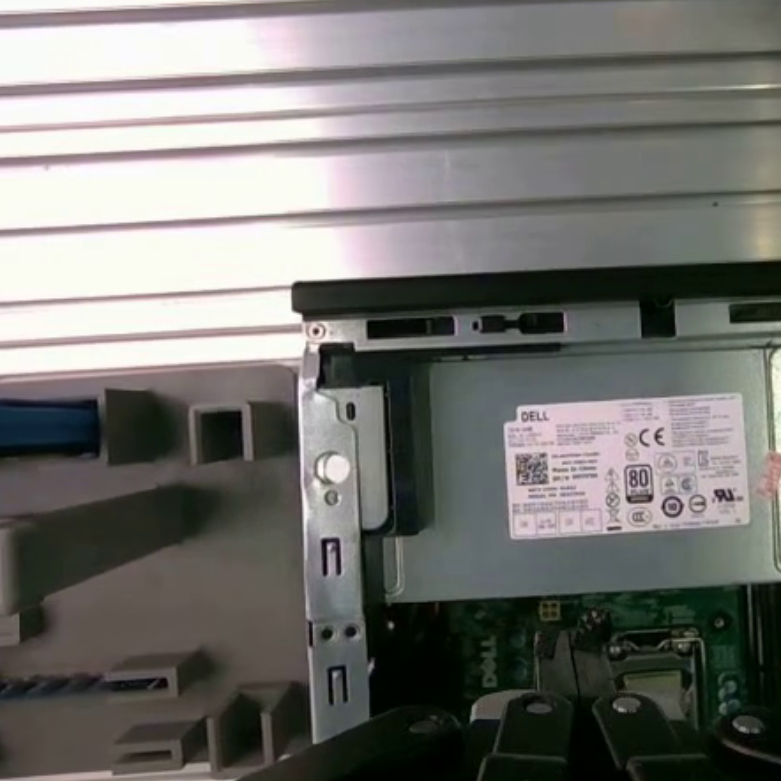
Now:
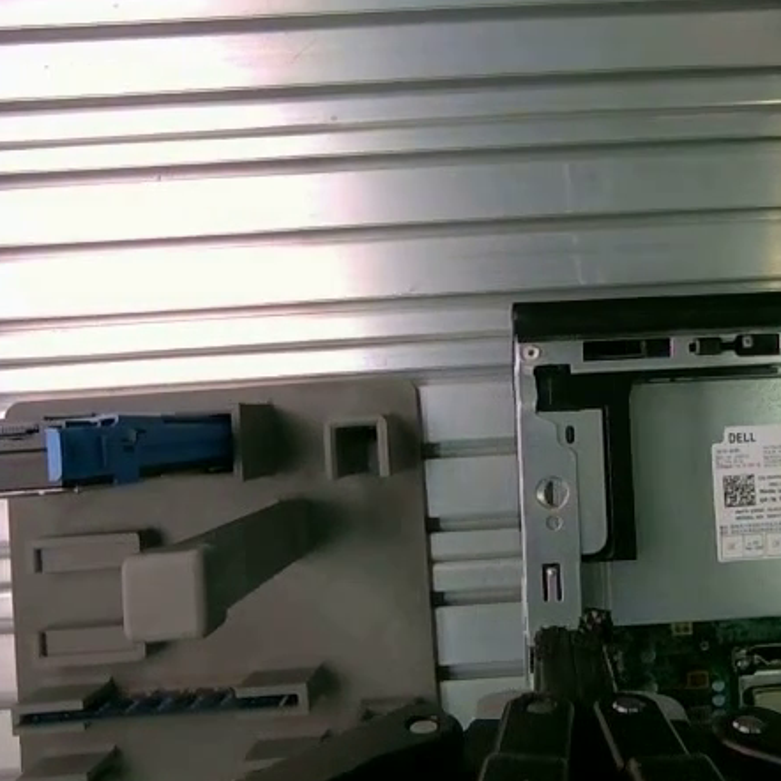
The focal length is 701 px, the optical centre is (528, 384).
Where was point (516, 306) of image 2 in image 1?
[298, 285]
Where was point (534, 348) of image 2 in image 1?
[319, 327]
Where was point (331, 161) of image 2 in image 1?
[214, 151]
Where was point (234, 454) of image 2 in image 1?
[100, 440]
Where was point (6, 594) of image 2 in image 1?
out of view
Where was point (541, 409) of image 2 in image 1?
[322, 386]
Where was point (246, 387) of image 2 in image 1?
[131, 375]
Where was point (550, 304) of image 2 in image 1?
[332, 283]
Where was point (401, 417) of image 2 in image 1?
[280, 404]
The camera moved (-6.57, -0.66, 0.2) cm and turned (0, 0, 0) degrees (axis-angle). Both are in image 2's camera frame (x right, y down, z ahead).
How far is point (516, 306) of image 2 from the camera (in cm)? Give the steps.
Same point in image 1: (298, 285)
Lens distortion: small
Corrected for the turn = (298, 285) rotated by (0, 0, 0) degrees = (298, 285)
Disparity in x = 298 - 516 = -218 px
Pixels from centre = 298 - 528 = -230 px
Depth = (focal length * move right - pixels from centre * move ahead) / disparity = (701 * (-6.57) - (-230) * 0.2) / (-218) = (-4605.57 - (-46)) / (-218) = -4559.57 / (-218) = 20.9 cm
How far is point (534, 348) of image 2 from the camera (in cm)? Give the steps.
Same point in image 1: (319, 327)
Lens distortion: small
Corrected for the turn = (319, 327) rotated by (0, 0, 0) degrees = (319, 327)
Disparity in x = 319 - 534 = -215 px
Pixels from centre = 319 - 528 = -209 px
Depth = (focal length * move right - pixels from centre * move ahead) / disparity = (701 * (-6.57) - (-209) * 0.2) / (-215) = (-4605.57 - (-41.8)) / (-215) = -4563.77 / (-215) = 21.2 cm
